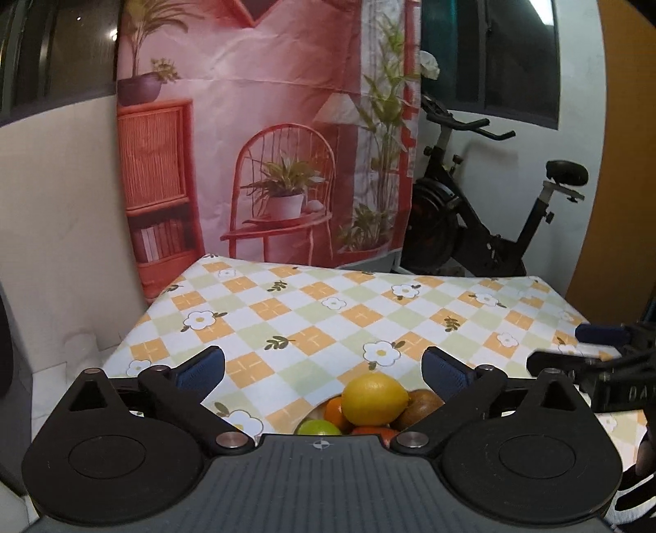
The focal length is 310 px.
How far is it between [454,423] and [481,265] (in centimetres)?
146.0

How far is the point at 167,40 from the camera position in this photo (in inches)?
21.91

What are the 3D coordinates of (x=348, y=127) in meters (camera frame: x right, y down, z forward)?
(0.098, -0.567, 1.063)

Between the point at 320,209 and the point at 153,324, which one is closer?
the point at 153,324

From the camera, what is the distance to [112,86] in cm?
73.9

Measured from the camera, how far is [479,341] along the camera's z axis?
454 millimetres

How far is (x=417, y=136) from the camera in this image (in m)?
1.32

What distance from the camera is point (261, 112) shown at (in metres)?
0.84

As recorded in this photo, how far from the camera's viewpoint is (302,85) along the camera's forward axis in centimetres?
87.6

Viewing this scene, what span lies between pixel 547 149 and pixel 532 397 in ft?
5.31

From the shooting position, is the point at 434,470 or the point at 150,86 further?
the point at 150,86

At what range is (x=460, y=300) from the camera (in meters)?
0.57

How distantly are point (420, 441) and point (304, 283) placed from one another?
563 mm

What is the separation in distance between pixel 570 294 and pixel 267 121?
1.15 meters

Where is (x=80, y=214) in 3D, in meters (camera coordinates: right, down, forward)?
(-0.859, -0.224, 0.822)

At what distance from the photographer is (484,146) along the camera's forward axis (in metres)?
1.39

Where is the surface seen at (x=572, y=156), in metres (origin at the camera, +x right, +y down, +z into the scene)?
(1.192, -0.579, 1.012)

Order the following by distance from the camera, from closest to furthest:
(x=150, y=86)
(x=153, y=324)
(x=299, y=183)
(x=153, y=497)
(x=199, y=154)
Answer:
(x=153, y=497) < (x=153, y=324) < (x=150, y=86) < (x=199, y=154) < (x=299, y=183)

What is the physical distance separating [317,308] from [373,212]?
0.90 m

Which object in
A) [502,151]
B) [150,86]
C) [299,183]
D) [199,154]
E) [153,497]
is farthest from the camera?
[502,151]

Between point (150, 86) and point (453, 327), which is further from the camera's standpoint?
point (150, 86)

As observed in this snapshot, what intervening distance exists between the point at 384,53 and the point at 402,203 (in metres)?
0.72

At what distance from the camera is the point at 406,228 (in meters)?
1.54
